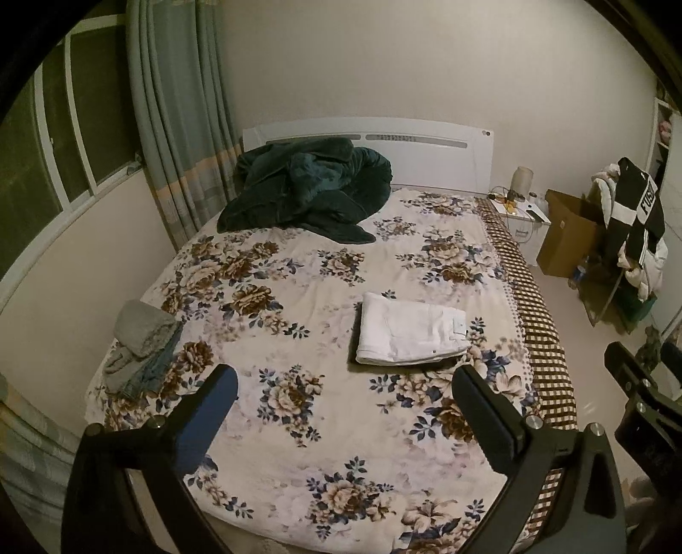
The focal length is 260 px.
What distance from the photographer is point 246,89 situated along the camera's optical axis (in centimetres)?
131.6

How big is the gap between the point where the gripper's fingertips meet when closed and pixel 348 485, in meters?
0.528

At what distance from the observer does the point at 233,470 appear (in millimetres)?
480

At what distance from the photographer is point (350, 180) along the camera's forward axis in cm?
130.0

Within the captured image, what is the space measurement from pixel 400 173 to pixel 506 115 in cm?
86.8

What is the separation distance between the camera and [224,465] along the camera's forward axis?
0.488m

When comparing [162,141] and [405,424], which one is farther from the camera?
[162,141]

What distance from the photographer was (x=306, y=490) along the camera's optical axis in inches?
18.12

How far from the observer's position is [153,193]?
1071 millimetres

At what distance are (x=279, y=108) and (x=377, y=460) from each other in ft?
6.246

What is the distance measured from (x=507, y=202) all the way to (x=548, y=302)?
72.7 cm

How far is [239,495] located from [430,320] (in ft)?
2.209

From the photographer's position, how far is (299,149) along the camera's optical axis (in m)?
1.255

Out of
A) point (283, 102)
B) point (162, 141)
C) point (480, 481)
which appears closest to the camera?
point (480, 481)

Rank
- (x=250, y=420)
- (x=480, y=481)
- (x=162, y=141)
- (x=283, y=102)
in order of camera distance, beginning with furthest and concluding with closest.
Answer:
1. (x=283, y=102)
2. (x=162, y=141)
3. (x=250, y=420)
4. (x=480, y=481)

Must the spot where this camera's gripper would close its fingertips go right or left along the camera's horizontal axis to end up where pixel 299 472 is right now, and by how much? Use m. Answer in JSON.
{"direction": "left", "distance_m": 0.100}

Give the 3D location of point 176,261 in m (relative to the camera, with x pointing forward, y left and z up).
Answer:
(1.056, 0.794, 0.129)

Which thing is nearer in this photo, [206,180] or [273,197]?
[273,197]

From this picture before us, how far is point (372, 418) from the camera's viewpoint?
566mm

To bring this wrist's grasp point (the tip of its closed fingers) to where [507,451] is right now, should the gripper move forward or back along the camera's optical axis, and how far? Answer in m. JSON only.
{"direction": "back", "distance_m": 0.065}

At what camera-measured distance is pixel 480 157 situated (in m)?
1.372

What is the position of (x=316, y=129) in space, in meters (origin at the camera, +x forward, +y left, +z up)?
(1.464, 0.178, 1.032)

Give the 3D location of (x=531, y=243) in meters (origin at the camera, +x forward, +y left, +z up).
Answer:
(1.414, -1.277, 0.305)

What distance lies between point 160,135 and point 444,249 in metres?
1.498

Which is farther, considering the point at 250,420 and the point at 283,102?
the point at 283,102

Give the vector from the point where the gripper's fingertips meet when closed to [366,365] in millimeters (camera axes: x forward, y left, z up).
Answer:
(542, -61, -169)

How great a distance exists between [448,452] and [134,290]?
149.4 cm
